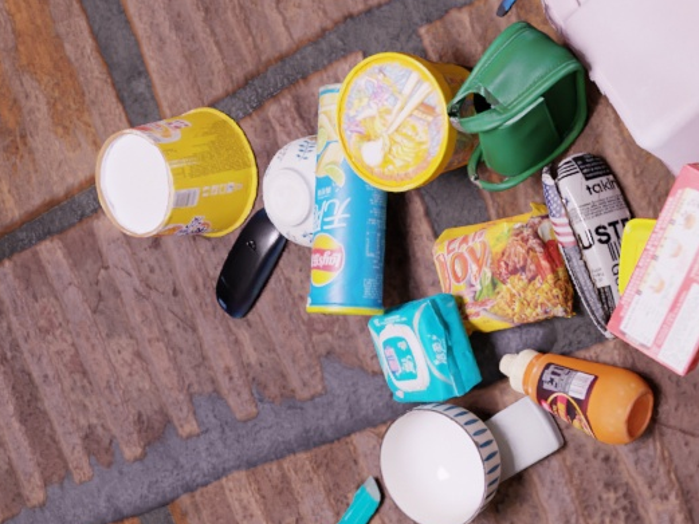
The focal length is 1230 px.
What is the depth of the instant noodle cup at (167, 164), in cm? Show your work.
Edge pixels: (96, 171), (258, 171)
Actual size across the view: about 16.6 cm
Size in the image = 258 - 96 = 162 px
Distance from the camera = focal length * actual size / size in the image = 1230 * 16.6 / 162 = 126.0 cm
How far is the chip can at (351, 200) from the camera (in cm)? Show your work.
Edge pixels: (339, 84), (332, 314)
Actual size across the view: about 21.5 cm
Size in the image = sqrt((339 - 332)^2 + (314 - 84)^2) = 230 px
Distance from the camera = focal length * actual size / size in the image = 1230 * 21.5 / 230 = 115.0 cm
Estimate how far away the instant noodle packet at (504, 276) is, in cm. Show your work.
Edge pixels: (442, 291), (561, 257)
Actual size across the view: about 11.4 cm
Size in the image = sqrt((561 - 442)^2 + (291 - 257)^2) = 124 px
Distance from the camera = focal length * actual size / size in the image = 1230 * 11.4 / 124 = 113.1 cm
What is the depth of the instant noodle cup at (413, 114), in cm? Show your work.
Edge pixels: (400, 52), (400, 192)
Actual size across the view: about 12.5 cm
Size in the image = 192 - 52 = 140 px
Distance from the camera = focal length * actual size / size in the image = 1230 * 12.5 / 140 = 109.8 cm
